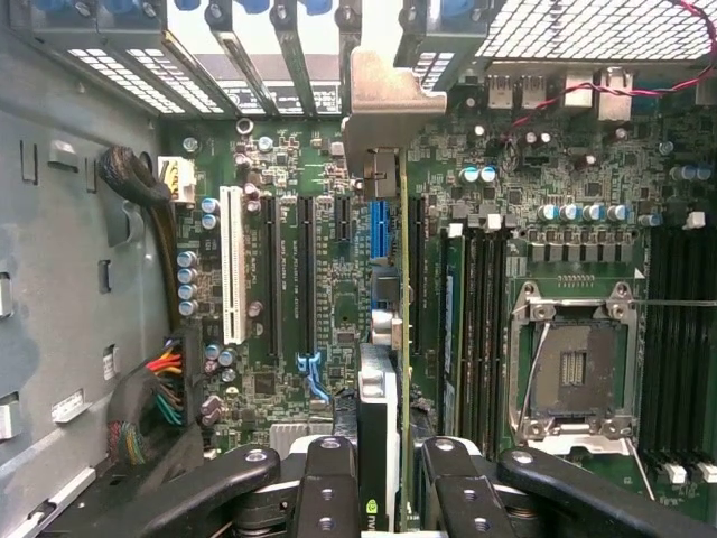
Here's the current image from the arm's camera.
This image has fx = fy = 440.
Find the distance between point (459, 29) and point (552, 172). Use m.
I'd say 0.139 m.
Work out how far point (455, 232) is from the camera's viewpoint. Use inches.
Somewhere near 9.2 in.
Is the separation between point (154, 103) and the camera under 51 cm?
Yes.
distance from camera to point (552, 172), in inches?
The camera is 9.9 in from point (552, 172).
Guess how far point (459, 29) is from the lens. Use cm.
13.9 cm.
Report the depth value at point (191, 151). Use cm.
About 24.6 cm.
